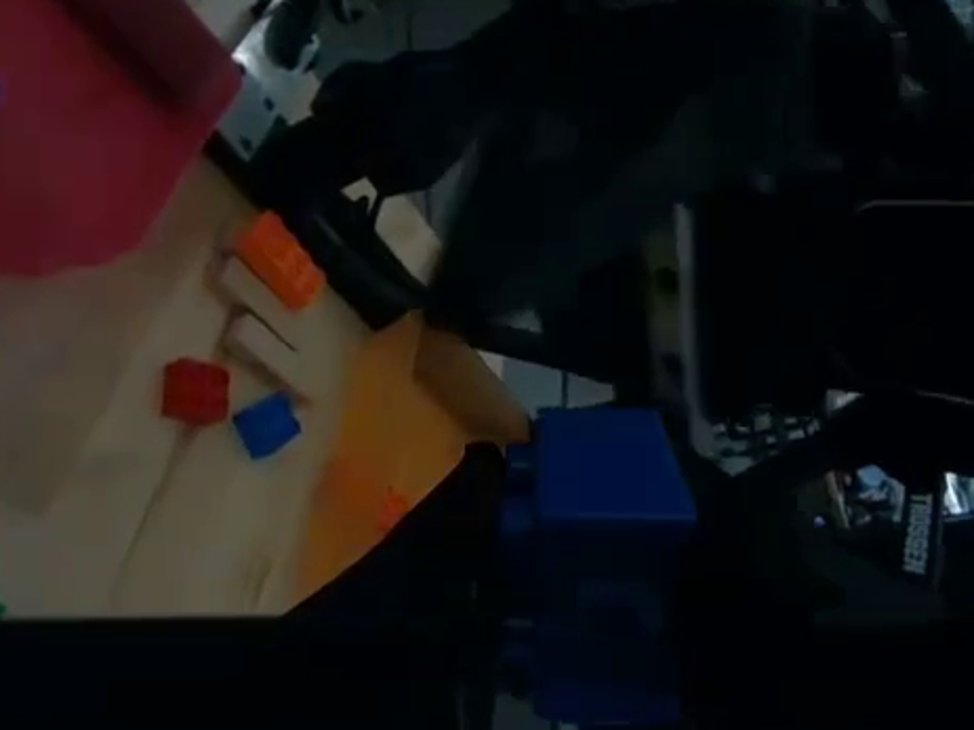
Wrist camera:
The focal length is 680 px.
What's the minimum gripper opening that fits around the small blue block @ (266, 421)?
roughly 0.035m
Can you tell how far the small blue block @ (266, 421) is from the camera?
roughly 0.435m
